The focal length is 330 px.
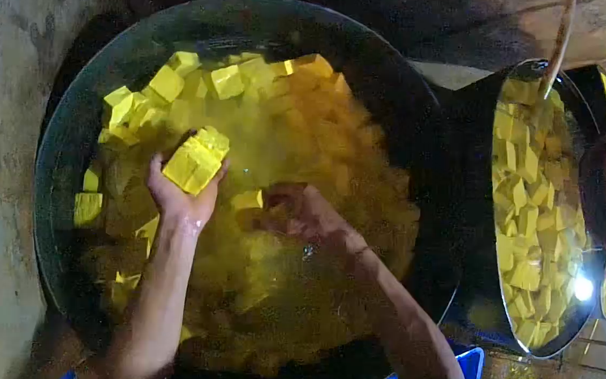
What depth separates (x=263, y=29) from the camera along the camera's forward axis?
495 millimetres

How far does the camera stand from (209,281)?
1.596ft

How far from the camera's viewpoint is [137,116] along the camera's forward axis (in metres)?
0.449

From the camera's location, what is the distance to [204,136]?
42.1cm

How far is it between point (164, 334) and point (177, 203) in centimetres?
15.9

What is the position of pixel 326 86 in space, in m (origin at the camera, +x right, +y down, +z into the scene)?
(0.044, -0.178, 0.556)

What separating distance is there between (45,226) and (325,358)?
1.456ft

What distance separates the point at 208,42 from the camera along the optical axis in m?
0.474

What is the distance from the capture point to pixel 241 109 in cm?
53.9

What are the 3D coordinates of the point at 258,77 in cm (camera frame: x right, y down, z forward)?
(-7.0, -18.9, 53.2)

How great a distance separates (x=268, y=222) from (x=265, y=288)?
0.409ft

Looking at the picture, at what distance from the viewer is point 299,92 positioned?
54.9 centimetres

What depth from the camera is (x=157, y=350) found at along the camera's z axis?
28.9 centimetres

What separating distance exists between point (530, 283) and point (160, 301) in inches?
22.42

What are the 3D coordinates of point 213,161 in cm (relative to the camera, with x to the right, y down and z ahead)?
(-11.5, -3.8, 41.9)

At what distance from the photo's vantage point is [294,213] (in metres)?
0.426
